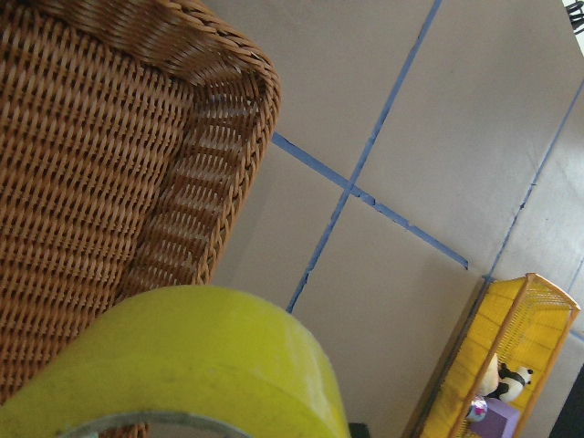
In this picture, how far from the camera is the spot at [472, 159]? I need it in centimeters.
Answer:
It's roughly 58.7 centimeters from the lens.
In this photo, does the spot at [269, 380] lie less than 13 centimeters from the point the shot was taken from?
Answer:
Yes.
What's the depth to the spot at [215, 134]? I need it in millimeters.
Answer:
It's 316 millimeters away.
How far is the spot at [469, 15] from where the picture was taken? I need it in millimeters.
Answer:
Looks like 495 millimeters.
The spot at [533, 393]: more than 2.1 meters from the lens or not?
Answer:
No.
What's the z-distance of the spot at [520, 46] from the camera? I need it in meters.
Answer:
The camera is 0.577 meters from the spot at [520, 46].
